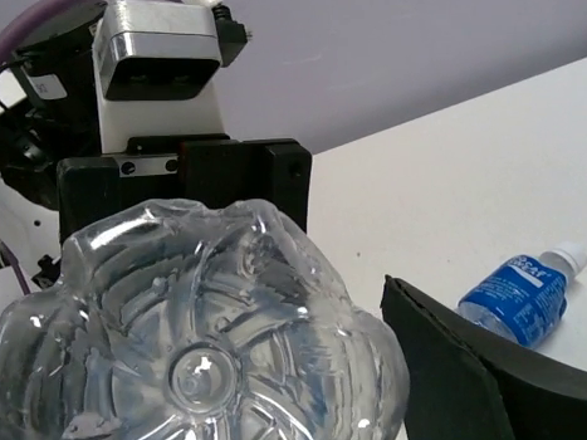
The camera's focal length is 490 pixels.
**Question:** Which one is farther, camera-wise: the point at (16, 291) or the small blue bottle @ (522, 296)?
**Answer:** the point at (16, 291)

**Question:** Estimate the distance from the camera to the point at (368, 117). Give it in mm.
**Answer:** 798 millimeters

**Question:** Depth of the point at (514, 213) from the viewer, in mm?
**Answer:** 547 millimeters

